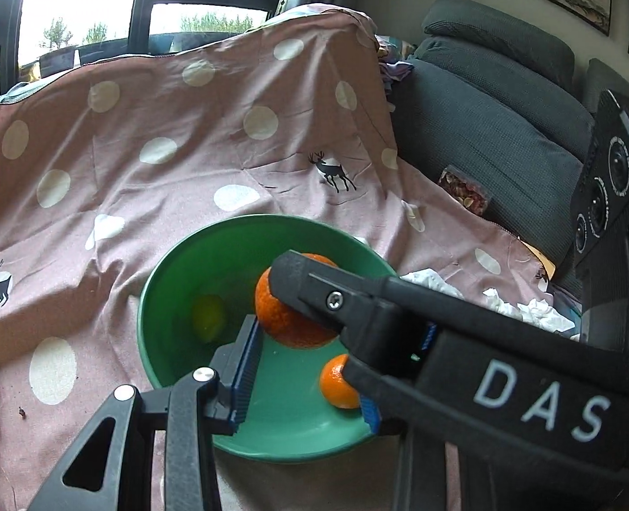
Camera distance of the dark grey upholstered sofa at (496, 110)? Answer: 53.2 cm
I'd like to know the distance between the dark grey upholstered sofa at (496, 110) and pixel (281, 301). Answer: 76.7 cm
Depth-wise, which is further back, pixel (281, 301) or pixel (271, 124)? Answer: pixel (271, 124)
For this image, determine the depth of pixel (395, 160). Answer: 56.9 cm
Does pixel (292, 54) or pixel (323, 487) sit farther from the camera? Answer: pixel (292, 54)
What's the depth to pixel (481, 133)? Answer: 53.0 cm
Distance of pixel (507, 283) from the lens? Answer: 42.2 cm
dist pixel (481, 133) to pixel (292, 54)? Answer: 47.5 cm
